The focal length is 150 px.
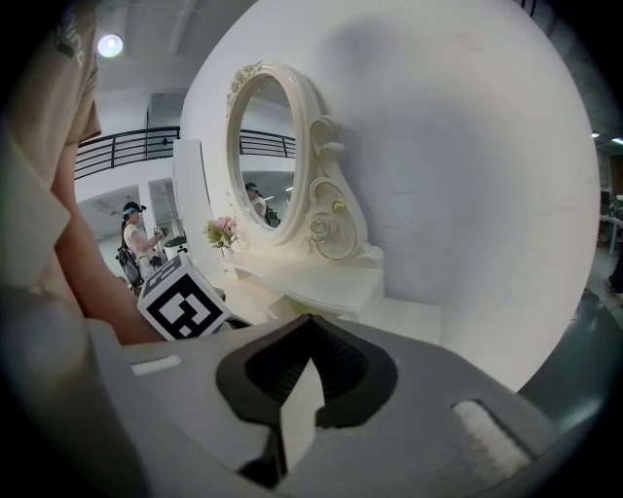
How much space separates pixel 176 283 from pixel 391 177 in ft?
1.18

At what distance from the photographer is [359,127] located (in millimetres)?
252

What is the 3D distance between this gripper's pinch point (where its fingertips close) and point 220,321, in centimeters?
8.5

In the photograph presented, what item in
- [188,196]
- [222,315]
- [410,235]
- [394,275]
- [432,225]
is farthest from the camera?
[188,196]

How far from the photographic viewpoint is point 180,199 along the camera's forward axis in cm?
95.5

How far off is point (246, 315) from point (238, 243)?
46.6 centimetres

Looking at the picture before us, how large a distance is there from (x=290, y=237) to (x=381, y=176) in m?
0.29

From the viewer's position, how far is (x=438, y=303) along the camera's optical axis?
0.25 metres

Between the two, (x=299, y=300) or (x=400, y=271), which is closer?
(x=299, y=300)

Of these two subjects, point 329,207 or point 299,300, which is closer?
point 299,300

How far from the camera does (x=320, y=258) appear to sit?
374 millimetres

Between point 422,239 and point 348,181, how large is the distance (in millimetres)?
202

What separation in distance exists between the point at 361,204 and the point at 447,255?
0.677ft

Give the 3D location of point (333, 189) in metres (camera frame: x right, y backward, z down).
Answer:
(0.044, -0.283, -0.114)

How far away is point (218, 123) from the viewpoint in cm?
66.2

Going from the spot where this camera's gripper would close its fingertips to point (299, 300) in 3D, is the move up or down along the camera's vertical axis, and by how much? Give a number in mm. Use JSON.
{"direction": "down", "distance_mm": 42}

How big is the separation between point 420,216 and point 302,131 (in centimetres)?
30.1

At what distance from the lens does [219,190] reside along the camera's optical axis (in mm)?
880

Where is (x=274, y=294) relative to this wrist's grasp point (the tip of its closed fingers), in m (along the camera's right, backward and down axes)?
(-0.117, -0.360, 0.108)

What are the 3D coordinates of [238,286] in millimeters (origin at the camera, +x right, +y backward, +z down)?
(-298, -560, 168)

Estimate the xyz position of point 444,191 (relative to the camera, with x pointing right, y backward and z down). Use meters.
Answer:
(0.237, -0.200, -0.097)

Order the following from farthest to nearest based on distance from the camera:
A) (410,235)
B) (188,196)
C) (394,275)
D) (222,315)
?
1. (188,196)
2. (394,275)
3. (410,235)
4. (222,315)

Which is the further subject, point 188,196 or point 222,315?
point 188,196

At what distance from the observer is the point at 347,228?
0.965ft

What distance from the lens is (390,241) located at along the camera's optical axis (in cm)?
29.5

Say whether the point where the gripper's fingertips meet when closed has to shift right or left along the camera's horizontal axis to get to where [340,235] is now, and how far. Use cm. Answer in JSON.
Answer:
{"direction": "right", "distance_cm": 6.9}

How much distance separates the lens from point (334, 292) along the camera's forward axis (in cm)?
24.1
